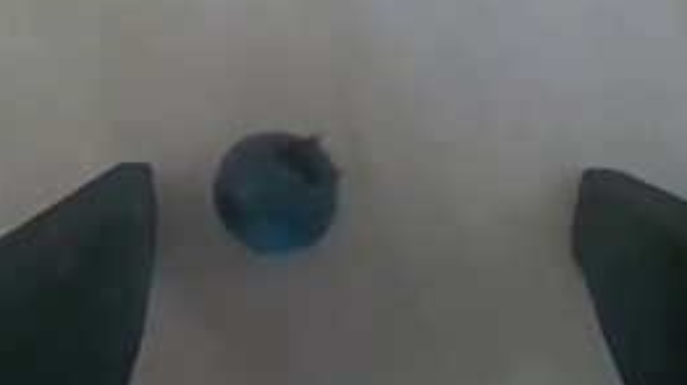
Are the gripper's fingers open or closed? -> Open
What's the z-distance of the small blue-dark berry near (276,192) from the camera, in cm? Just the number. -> 10.2
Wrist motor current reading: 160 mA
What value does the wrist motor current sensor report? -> 160 mA
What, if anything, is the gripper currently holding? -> Nothing
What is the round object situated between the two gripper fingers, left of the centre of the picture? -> It appears to be a blueberry.
